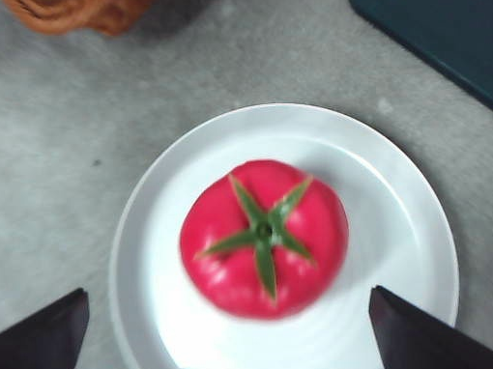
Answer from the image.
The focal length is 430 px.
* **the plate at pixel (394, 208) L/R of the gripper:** right
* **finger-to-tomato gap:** 7.0 centimeters
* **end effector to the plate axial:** 11.1 centimeters
